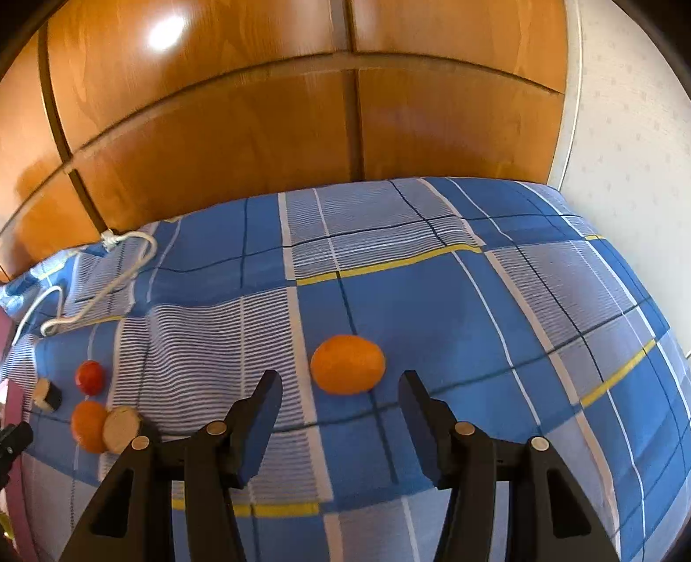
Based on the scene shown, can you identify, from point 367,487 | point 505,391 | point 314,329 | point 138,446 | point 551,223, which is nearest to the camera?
point 138,446

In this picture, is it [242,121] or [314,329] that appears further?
[242,121]

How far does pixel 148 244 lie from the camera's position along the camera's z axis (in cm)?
24.4

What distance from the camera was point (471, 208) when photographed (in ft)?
0.873

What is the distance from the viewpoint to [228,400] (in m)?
0.141

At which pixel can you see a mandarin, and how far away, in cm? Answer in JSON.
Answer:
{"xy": [348, 364], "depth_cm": 13.1}

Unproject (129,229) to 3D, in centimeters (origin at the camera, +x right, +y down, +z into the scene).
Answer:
(-31.0, -8.3, 29.4)

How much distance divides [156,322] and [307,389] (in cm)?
14.2

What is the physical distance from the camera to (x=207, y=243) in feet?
0.810

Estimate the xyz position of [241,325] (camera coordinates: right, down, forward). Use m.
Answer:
(-0.074, 0.031, 0.180)

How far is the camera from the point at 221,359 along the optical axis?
0.531 feet

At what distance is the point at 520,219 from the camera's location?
0.834 ft

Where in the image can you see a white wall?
[631,128]

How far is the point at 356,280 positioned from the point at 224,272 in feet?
0.378

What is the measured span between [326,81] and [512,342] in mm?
312

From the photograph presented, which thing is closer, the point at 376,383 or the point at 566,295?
the point at 376,383

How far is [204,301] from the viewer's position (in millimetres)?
198

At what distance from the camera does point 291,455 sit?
0.119 meters

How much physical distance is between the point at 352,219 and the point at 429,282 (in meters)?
0.104
